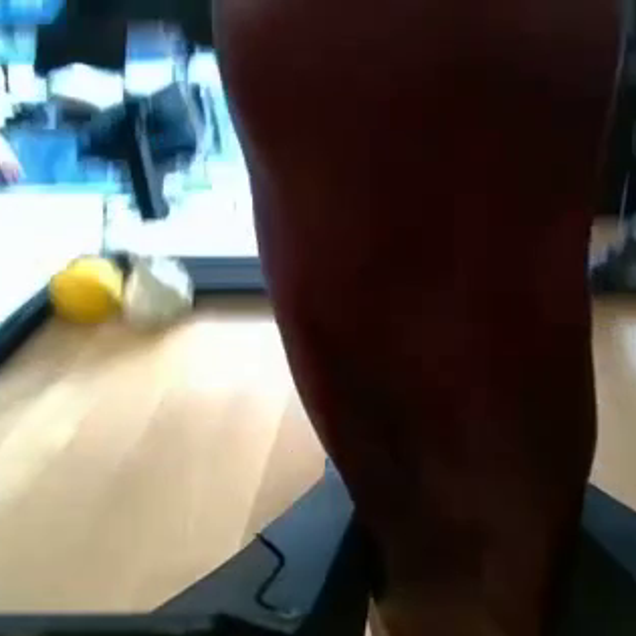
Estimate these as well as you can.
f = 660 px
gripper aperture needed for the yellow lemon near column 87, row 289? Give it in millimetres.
about 62 mm
